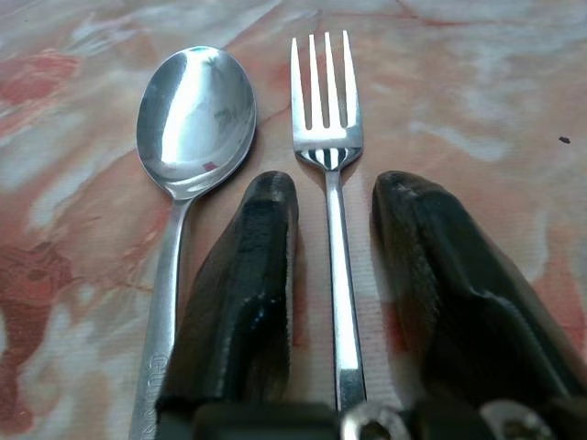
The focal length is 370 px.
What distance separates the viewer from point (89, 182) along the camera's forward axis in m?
0.131

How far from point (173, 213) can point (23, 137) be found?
95mm

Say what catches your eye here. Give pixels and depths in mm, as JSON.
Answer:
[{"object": "spoon", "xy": [188, 137], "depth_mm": 122}]

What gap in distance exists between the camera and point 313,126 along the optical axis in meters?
0.128

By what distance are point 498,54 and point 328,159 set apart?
8.4 cm

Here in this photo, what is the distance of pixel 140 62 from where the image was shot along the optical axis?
17.5cm

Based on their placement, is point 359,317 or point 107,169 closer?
point 359,317

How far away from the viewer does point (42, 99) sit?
0.559 feet

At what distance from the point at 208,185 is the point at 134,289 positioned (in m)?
0.036

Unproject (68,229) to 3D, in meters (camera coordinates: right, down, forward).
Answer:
(-0.072, 0.004, 0.119)

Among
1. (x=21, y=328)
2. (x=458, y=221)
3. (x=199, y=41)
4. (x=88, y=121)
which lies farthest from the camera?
(x=199, y=41)

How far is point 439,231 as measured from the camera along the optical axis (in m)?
0.067

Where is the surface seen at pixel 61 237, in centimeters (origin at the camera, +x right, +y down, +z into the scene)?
(-7.3, 0.7, 11.7)

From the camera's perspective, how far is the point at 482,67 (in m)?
0.140

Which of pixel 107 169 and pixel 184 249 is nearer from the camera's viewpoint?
pixel 184 249

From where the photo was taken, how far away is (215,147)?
4.68 inches

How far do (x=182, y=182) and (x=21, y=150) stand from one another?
0.082 metres

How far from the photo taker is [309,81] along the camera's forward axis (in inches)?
5.57
